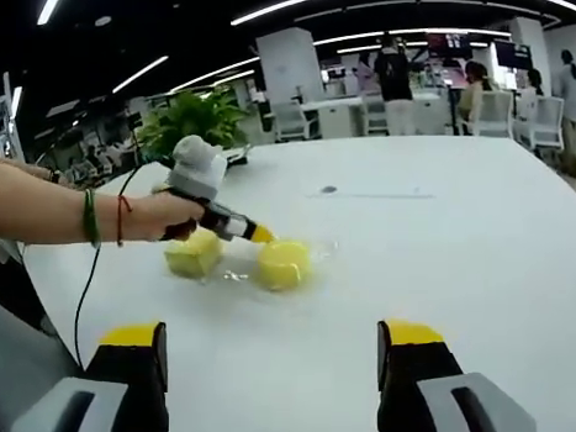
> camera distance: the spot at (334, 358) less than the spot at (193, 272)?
Yes.
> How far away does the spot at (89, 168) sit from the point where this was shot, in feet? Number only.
14.8
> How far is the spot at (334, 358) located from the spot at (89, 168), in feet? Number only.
20.7
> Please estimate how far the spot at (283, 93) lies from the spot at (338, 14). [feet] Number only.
8.0
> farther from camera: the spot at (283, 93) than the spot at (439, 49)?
Yes.
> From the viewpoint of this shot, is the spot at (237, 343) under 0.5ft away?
No.
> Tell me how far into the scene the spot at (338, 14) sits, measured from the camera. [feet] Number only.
15.1
